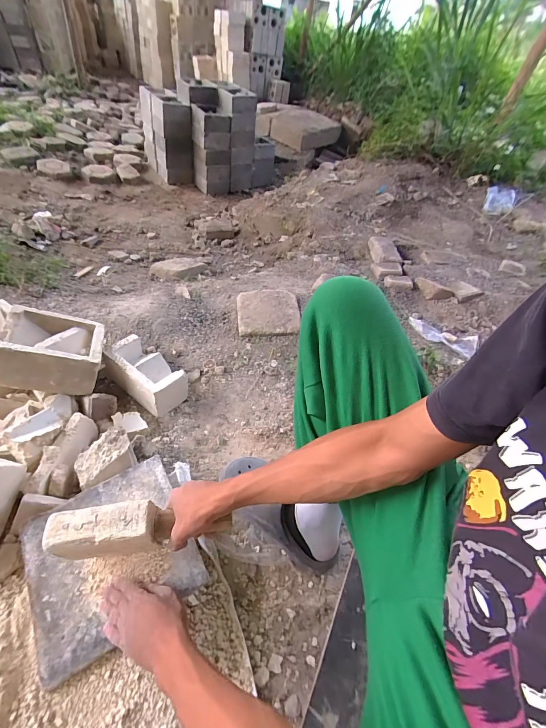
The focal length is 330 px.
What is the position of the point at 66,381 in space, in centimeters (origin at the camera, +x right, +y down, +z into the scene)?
(-45.9, 3.9, 72.4)

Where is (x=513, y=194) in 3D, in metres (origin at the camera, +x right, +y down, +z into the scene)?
(1.373, -0.966, 1.861)

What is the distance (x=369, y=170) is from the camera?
6.444 feet

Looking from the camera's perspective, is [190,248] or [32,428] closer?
[32,428]

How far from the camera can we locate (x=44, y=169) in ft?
6.51

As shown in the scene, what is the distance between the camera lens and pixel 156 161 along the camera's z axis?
228.3 cm

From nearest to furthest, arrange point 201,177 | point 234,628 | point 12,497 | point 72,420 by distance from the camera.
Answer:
point 234,628, point 12,497, point 72,420, point 201,177

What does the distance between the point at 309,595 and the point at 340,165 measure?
227.6 cm

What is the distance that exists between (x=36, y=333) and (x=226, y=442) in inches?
20.28

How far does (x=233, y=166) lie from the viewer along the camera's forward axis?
7.225 ft

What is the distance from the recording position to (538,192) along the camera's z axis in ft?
6.37

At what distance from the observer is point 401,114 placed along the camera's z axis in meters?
2.10

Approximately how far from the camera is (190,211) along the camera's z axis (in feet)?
6.90

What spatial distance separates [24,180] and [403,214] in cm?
215.6

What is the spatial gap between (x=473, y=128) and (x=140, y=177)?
2.26 meters

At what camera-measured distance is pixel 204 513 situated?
1.457 ft

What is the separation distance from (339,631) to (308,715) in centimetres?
9.5

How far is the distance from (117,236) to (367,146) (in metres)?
1.72

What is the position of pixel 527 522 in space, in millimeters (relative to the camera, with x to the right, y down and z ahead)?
(184, 115, 237)

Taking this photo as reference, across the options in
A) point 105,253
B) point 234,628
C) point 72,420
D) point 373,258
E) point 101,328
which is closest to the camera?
point 234,628

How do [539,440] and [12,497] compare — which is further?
[12,497]

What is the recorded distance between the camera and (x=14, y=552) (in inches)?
21.96

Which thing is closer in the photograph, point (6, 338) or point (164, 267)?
point (6, 338)
